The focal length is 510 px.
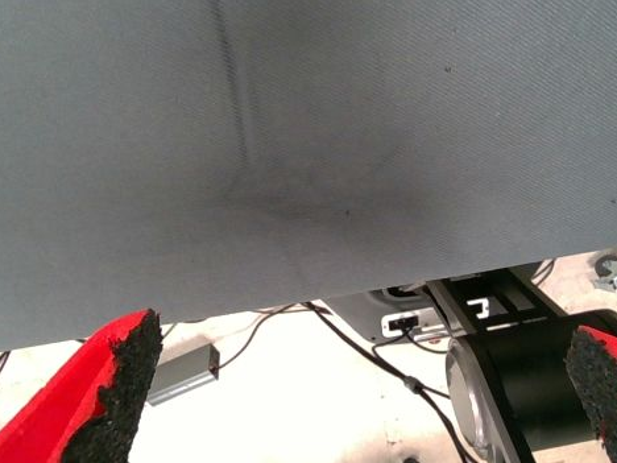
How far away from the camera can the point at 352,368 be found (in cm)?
147.6

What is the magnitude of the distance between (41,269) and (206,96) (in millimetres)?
95

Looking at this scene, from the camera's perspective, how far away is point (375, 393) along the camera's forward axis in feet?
5.08

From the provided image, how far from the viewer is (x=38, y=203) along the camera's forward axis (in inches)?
7.10

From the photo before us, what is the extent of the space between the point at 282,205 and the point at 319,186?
0.01 m

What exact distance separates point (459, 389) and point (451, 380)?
0.03 meters

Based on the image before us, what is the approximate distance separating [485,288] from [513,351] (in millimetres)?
281

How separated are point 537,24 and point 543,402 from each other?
41.2 cm

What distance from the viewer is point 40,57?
0.15m

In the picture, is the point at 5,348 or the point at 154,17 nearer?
the point at 154,17

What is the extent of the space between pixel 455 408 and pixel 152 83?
51.2cm

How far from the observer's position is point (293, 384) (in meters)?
1.49

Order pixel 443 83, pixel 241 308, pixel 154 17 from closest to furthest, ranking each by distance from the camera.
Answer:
pixel 154 17 < pixel 443 83 < pixel 241 308

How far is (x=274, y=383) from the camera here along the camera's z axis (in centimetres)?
148.3

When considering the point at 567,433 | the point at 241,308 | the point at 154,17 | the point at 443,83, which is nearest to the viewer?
the point at 154,17

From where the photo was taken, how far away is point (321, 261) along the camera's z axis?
0.678 feet

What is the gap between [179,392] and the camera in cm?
140.2

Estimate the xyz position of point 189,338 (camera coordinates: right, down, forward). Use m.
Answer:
(-0.316, 0.283, 1.377)

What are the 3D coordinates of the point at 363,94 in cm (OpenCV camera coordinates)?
(1.8, -4.6, 17.0)

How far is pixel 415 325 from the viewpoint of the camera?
997 mm

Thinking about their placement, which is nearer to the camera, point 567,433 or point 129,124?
point 129,124

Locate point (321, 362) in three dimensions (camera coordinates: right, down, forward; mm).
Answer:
(36, 365, 1451)
